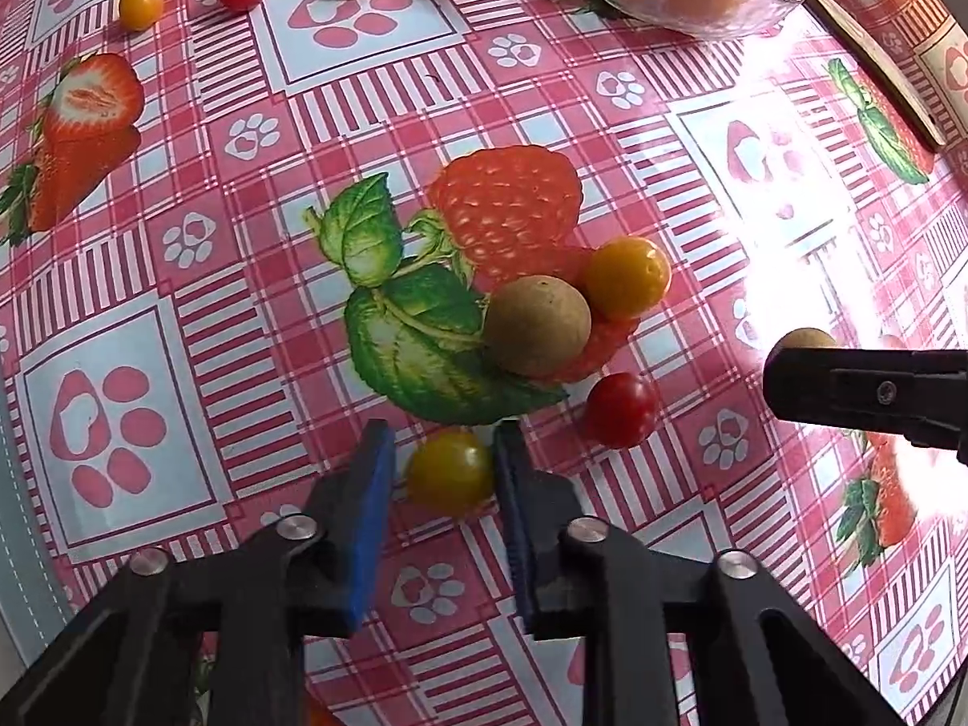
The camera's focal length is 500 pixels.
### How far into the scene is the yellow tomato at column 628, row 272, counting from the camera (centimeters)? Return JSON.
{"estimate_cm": 12.3}

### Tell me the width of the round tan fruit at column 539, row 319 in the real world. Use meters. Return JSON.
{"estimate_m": 0.026}

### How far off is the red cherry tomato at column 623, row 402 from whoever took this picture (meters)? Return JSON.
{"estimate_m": 0.117}

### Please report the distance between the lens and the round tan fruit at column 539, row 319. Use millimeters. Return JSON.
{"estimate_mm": 115}

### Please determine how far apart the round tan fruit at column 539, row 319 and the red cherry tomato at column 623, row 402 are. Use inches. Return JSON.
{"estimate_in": 1.2}

